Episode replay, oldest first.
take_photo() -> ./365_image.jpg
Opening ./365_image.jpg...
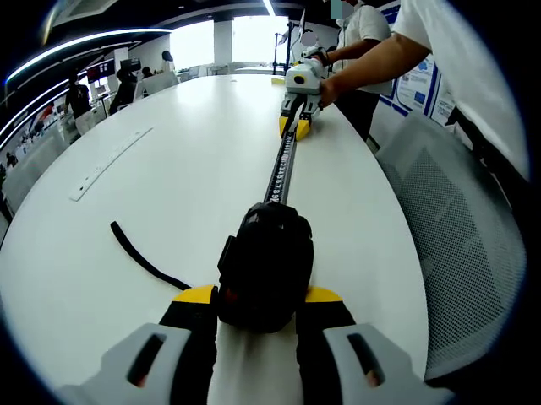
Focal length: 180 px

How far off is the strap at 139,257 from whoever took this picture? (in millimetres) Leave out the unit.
152

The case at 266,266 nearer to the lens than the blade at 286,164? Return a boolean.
True

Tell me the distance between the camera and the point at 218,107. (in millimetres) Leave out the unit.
505

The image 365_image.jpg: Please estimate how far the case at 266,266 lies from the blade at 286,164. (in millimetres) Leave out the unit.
204

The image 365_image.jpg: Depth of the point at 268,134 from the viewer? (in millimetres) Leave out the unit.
358

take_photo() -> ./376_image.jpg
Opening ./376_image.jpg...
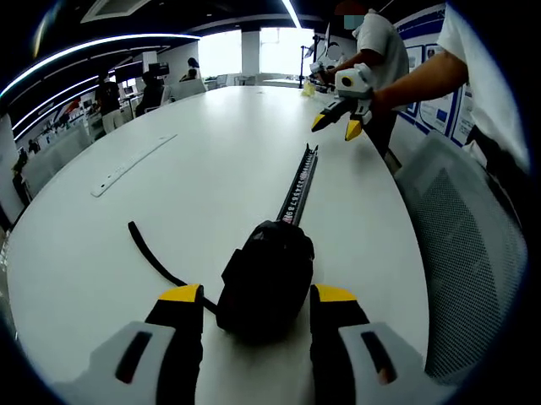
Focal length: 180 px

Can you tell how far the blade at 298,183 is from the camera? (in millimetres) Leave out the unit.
260

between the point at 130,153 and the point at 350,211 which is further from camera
point at 130,153

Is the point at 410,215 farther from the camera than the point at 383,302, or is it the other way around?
point at 410,215

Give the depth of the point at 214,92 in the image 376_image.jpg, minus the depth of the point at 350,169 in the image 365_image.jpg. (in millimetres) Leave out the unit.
914

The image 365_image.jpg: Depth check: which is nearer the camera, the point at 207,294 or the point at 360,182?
point at 207,294

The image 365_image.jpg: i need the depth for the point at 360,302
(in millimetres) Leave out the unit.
137

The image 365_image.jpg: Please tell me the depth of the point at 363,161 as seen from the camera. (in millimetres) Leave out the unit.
311

